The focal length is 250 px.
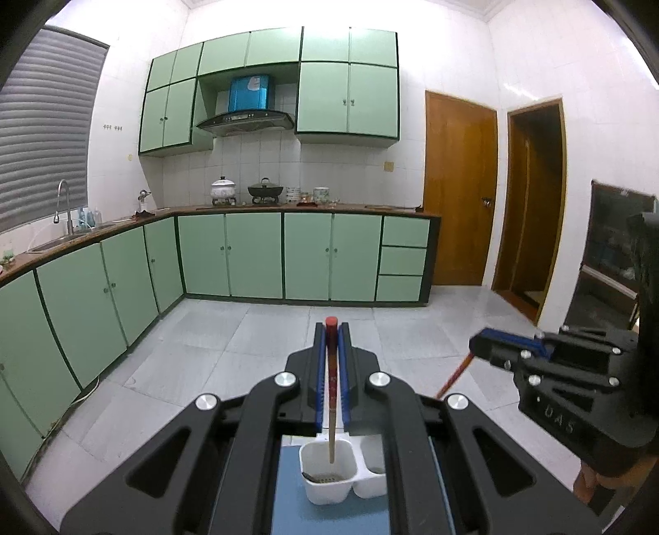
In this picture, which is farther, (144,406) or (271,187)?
(271,187)

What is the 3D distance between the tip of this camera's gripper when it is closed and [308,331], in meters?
1.597

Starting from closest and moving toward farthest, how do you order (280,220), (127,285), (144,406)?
(144,406), (127,285), (280,220)

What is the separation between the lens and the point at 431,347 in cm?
151.7

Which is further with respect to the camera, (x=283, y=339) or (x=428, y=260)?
(x=428, y=260)

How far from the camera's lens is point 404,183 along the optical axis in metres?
2.245

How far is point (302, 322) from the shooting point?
5.851 ft

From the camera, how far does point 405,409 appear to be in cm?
6.0

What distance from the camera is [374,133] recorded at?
1.693 m

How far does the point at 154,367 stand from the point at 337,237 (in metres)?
1.538

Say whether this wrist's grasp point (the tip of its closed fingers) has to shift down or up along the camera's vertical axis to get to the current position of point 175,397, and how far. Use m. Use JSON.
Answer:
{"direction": "down", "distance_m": 0.605}

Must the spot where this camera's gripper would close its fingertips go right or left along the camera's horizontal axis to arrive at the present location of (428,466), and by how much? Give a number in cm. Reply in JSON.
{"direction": "right", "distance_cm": 2.2}

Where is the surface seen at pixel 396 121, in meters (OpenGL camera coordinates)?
(0.502, 1.141, -1.655)

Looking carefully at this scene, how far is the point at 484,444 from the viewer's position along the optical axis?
0.048 m

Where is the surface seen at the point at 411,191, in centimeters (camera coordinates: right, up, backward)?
(76.7, 74.8, -226.9)

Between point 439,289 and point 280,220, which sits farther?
point 439,289

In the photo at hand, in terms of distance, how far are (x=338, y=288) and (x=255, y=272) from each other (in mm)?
676

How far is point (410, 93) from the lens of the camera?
1936mm

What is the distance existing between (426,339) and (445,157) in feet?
5.739

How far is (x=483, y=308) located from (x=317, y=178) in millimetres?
1967

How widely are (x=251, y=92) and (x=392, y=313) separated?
87.15 inches

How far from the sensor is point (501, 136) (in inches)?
78.84

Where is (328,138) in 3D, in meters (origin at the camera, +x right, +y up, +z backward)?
(-0.024, 1.076, -1.883)

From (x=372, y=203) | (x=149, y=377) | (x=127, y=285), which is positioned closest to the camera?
(x=149, y=377)

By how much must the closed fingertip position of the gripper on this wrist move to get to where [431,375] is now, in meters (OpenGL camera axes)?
(0.566, -0.559, -1.128)

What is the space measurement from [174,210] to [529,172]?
3567mm

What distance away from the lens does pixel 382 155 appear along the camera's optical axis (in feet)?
7.094
